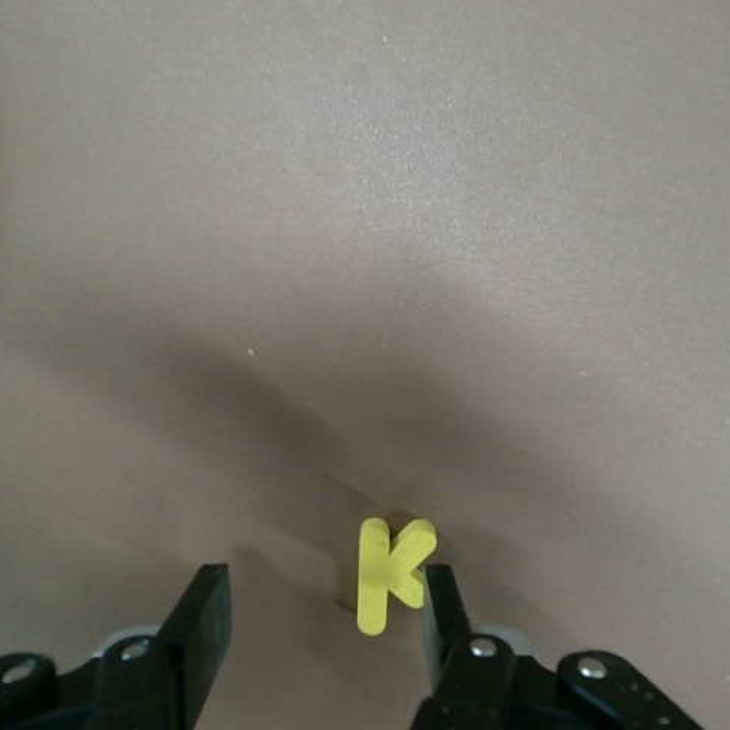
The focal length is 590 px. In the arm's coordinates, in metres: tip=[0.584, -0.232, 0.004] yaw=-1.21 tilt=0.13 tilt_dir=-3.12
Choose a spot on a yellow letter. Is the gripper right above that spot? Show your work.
Yellow letter: pixel (390, 563)
Spot straight below the gripper: (329, 568)
Gap right in the image ≈ 0.018 m
Gap up in the image ≈ 0.005 m
Image right, in the arm's axes = (cos(yaw), sin(yaw)) = (cos(-1.21), sin(-1.21)) = (0.353, -0.936)
Image up, in the arm's axes = (-sin(yaw), cos(yaw)) = (0.936, 0.353)
Move = gap right × image right + gap up × image up = 0.018 × (0.353, -0.936) + 0.005 × (0.936, 0.353) = (0.011, -0.015) m
Goal = tip + move = (0.584, -0.232) + (0.011, -0.015) = (0.595, -0.247) m
Distance to move = √(0.011² + (-0.015)²) = 0.019 m
Lined up (within 0.02 m)? 0.019 < 0.02, so yes
